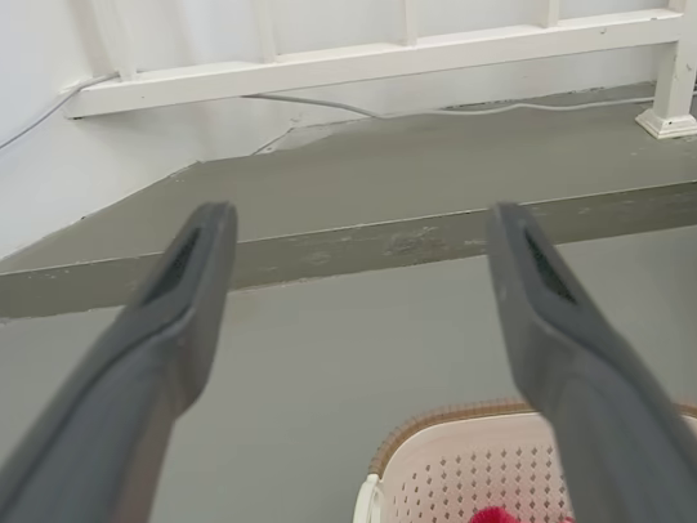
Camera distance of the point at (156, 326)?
Around 0.082 m.
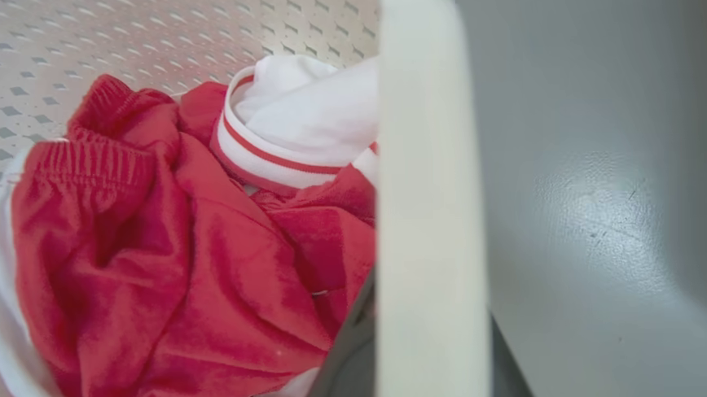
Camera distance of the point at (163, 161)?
Around 0.184 m.
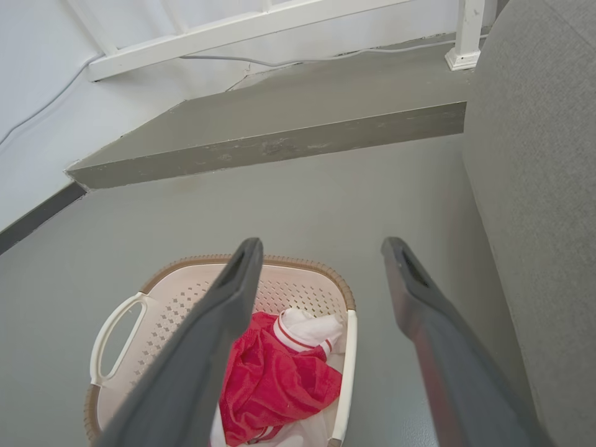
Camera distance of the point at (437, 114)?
Around 0.584 m.
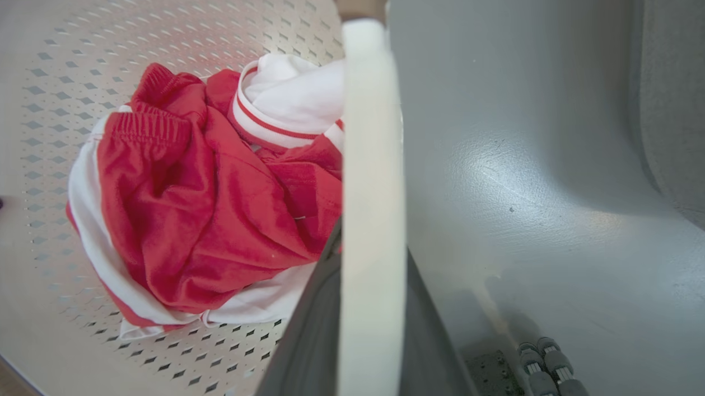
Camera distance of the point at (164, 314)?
Around 0.174 m.
